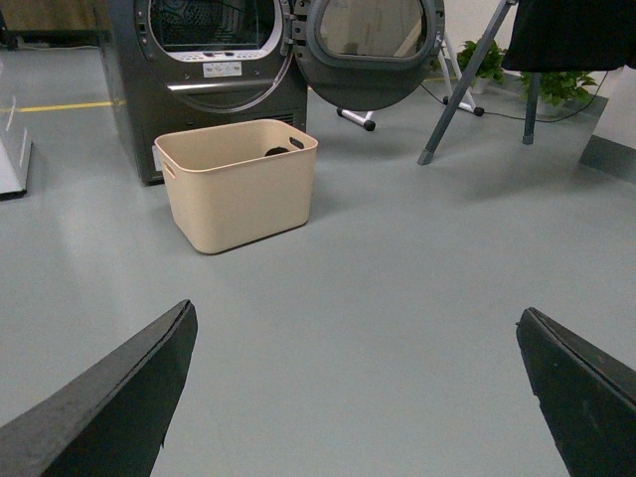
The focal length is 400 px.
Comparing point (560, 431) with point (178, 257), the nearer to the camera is point (560, 431).
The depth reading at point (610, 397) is 7.2 cm.
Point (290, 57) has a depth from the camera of 122.1 cm.
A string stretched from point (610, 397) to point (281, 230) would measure 102.5 cm.
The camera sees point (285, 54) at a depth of 121.0 cm.
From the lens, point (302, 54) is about 121.0 cm away.
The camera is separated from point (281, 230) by 108.3 cm.
